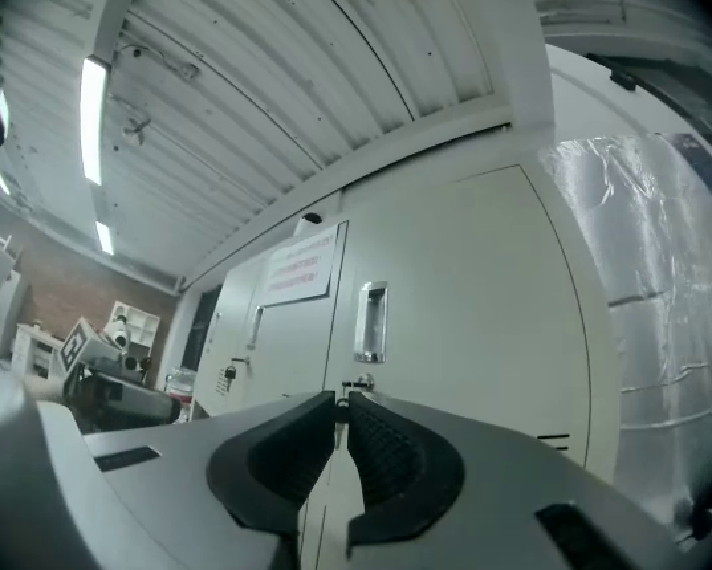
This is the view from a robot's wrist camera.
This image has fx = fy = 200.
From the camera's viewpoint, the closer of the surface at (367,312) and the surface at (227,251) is the surface at (367,312).
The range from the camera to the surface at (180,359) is 2777 mm.
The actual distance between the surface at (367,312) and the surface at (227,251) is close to 2552 mm.
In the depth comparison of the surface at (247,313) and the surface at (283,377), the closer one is the surface at (283,377).
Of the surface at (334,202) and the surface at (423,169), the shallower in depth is the surface at (423,169).
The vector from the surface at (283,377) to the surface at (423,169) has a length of 1174 mm.
